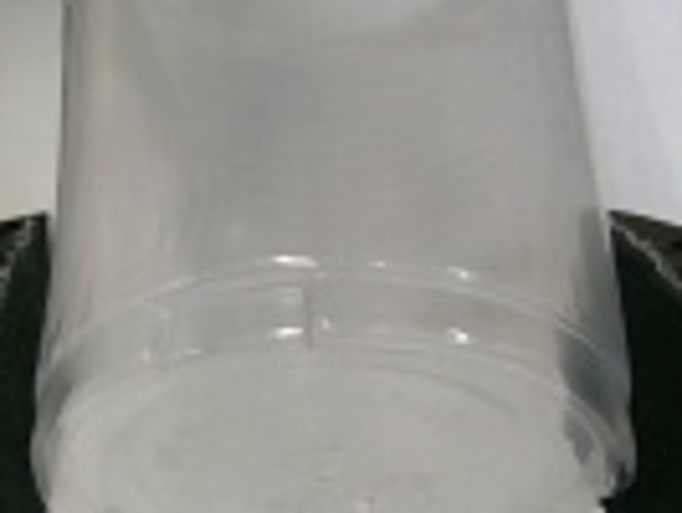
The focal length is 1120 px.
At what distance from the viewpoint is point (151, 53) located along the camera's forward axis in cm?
8.3

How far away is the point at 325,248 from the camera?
71 mm

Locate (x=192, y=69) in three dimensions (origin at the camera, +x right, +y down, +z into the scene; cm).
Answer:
(-1.1, -1.4, 8.1)

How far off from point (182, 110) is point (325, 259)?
0.056 ft

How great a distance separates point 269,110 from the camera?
0.077 m

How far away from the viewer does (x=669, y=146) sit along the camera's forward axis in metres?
0.333

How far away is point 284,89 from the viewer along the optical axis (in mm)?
78

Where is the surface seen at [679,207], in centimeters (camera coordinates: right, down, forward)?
(9.1, -1.3, 31.9)

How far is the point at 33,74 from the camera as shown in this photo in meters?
0.335

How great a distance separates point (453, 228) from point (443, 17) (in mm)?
19

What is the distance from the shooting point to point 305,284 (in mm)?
69

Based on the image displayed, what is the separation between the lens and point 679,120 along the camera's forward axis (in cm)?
34.0

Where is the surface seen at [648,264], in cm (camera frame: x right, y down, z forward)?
(2.4, 0.1, 9.2)

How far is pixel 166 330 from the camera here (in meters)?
0.069
